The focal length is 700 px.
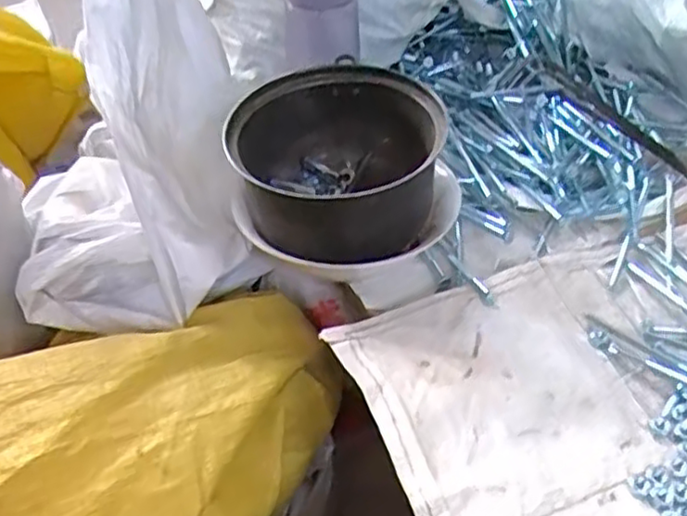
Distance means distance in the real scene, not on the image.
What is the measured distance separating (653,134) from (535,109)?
13.5cm

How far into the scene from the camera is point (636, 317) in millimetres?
579

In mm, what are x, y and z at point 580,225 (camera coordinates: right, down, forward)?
(230, -31, 675)

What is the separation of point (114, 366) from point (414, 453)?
231 millimetres

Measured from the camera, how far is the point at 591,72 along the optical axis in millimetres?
910

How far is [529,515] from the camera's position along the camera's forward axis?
423 mm

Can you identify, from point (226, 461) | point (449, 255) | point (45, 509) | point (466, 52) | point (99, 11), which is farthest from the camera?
point (466, 52)

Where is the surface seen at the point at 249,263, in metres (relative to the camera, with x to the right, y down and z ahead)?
(-0.095, 0.005, 0.706)

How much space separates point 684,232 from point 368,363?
36.0 centimetres

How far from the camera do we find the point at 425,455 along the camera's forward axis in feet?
1.482

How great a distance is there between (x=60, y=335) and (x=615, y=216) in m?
0.522

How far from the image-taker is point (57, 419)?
46.9 centimetres

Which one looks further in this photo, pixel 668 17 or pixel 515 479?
pixel 668 17

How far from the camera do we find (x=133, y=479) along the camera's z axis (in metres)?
0.466

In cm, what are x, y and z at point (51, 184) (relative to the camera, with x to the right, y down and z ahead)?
(-30.6, -7.7, 73.0)

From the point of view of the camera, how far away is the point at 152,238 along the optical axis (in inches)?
24.02

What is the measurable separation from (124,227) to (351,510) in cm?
38.4

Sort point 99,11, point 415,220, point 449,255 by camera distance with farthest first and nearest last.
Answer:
point 99,11 > point 449,255 > point 415,220

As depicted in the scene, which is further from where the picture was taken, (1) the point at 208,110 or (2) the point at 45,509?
(1) the point at 208,110

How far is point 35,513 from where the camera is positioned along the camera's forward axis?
0.426 m

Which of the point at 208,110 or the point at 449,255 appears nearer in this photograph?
the point at 449,255

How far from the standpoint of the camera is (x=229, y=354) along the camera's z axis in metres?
0.578

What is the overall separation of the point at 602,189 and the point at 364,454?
0.367 m
